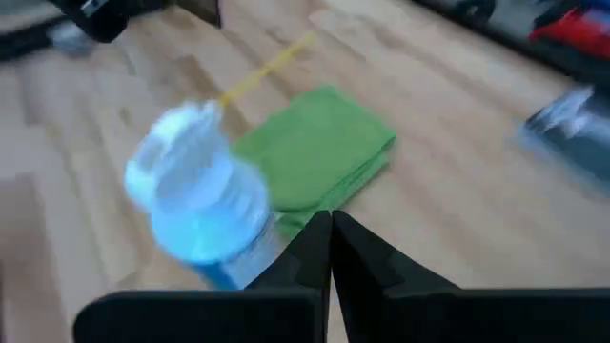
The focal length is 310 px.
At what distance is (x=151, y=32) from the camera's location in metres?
0.578

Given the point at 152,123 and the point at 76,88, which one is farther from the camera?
the point at 76,88

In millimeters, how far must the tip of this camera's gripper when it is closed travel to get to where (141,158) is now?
100

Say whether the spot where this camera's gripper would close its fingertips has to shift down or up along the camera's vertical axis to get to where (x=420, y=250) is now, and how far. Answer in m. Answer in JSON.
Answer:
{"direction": "down", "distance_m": 0.057}

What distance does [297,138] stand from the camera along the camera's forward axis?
0.375 m

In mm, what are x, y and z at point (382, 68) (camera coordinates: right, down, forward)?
(120, -159, 466)

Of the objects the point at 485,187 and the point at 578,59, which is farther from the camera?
the point at 578,59

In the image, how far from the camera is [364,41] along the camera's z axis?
0.509 meters

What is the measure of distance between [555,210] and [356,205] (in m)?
0.203

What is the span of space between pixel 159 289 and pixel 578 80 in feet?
1.895

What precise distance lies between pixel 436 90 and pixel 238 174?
1.150 ft

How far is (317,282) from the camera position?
60 millimetres

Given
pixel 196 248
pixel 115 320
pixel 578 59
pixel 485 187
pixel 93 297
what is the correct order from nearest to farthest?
pixel 115 320 < pixel 196 248 < pixel 93 297 < pixel 485 187 < pixel 578 59

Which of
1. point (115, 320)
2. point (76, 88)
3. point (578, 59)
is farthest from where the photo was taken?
point (76, 88)

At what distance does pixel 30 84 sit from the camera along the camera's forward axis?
517 mm

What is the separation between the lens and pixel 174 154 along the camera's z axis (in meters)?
0.150

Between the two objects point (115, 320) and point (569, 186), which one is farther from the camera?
point (569, 186)

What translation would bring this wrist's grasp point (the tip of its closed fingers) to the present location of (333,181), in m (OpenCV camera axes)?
(0.022, -0.010, 0.230)

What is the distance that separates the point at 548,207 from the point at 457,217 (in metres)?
0.096

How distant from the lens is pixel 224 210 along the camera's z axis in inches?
7.10

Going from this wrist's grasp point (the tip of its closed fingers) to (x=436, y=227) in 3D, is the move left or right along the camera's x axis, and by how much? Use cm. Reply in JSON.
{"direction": "right", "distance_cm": 12.6}

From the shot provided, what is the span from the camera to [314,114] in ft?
1.296

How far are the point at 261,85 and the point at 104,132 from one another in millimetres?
233

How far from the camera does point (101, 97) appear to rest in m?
0.481

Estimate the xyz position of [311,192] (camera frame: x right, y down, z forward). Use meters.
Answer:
(0.009, 0.020, 0.329)

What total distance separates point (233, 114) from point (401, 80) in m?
0.245

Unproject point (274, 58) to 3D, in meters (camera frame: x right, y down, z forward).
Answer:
(-0.045, -0.186, 0.501)
